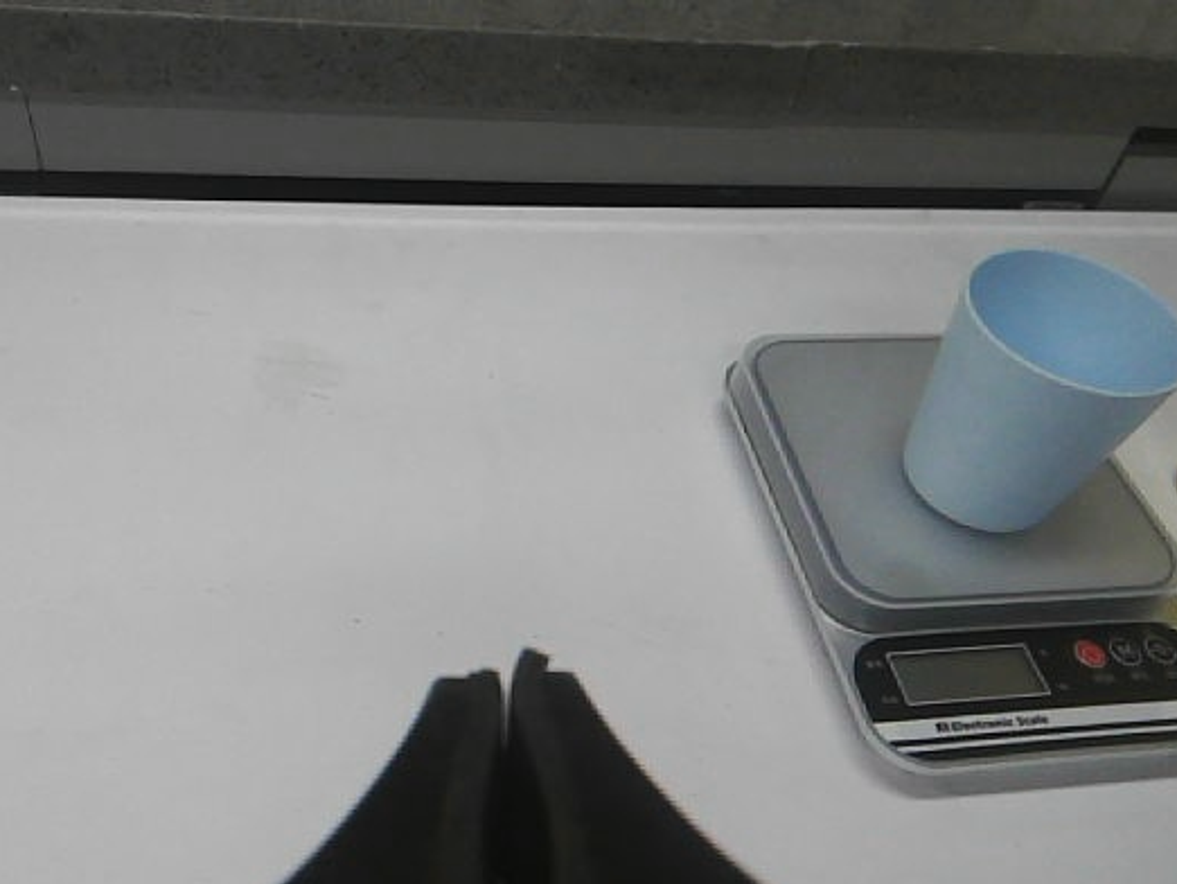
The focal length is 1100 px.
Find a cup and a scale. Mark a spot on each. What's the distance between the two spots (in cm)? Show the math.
Cup: at (1094, 348), depth ~ 40.0 cm
Scale: at (1033, 643), depth ~ 40.1 cm
Difference across the image ~ 10.8 cm
Depth difference = 40.1 - 40.0 = 0.1 cm
Total distance = sqrt(difference across the image**2 + depth difference**2) = sqrt(10.8**2 + 0.1**2) = 10.8 cm
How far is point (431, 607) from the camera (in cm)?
41.0
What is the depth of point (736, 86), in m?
0.552
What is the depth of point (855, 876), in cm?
35.6
